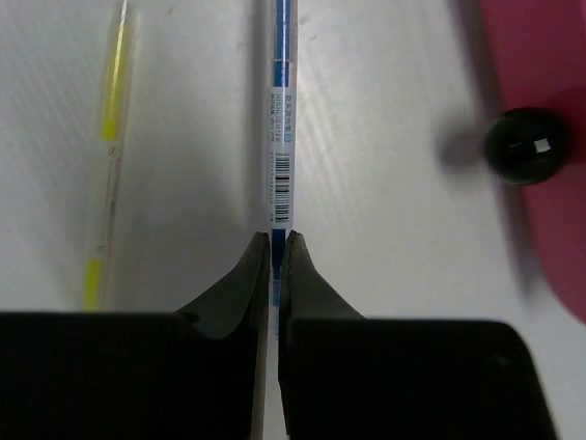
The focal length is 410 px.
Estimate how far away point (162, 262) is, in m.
0.173
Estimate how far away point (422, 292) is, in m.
0.196
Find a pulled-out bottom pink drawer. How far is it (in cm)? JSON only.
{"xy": [553, 227], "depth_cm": 18.1}
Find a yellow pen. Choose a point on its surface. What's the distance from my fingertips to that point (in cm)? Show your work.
Where the fingertips would meet: at (280, 242), depth ≈ 14.9 cm
Yellow pen: at (111, 149), depth ≈ 16.2 cm
Forward = object depth - fingertip depth = 16.2 - 14.9 = 1.3 cm
Right of the fingertips ≈ -6.8 cm
Down from the fingertips ≈ -3.5 cm
Total distance = √(forward² + right² + down²) = √(1.3² + (-6.8)² + (-3.5)²) = 7.8 cm
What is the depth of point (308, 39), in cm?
16.6
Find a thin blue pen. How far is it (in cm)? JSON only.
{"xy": [280, 98], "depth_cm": 13.7}
